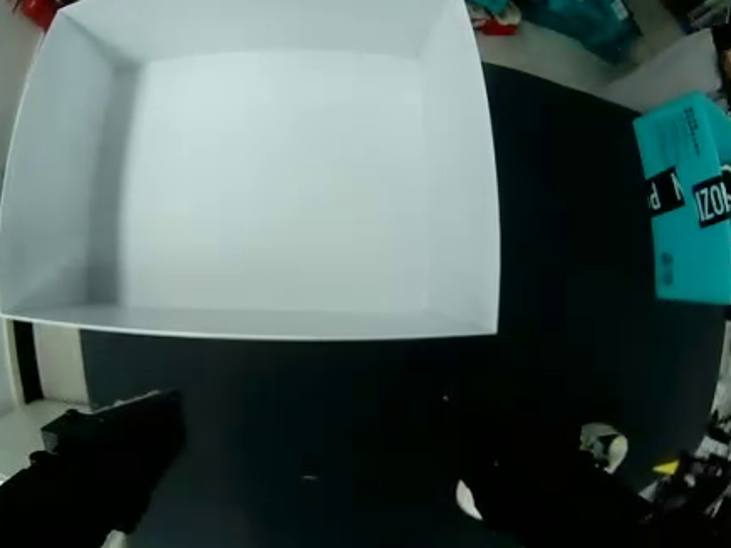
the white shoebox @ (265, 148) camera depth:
33.5 cm.
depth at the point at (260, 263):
33.6 cm.
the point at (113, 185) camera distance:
30.9 cm.
